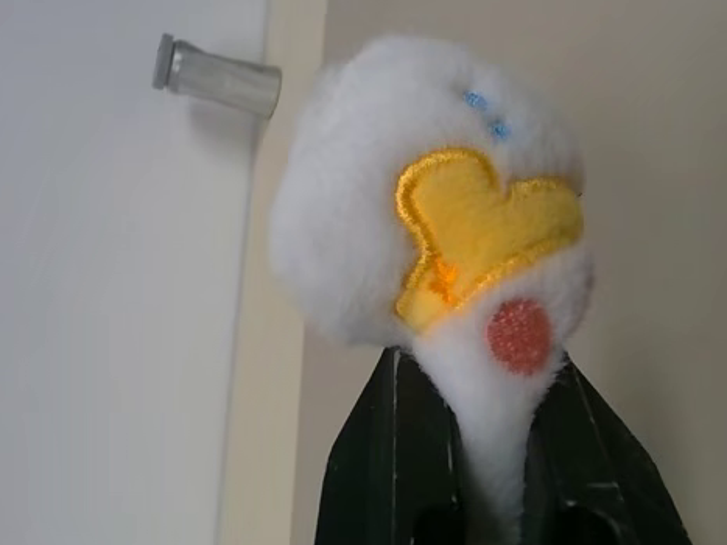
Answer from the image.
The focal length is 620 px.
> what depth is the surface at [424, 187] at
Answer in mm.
Roughly 72 millimetres from the viewpoint.
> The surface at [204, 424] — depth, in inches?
21.9 inches, roughly.
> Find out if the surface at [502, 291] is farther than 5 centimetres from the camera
Yes.
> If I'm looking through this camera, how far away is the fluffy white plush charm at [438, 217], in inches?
That's 2.8 inches.
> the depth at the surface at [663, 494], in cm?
About 6.0 centimetres.
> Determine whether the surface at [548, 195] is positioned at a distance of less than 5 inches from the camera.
Yes.
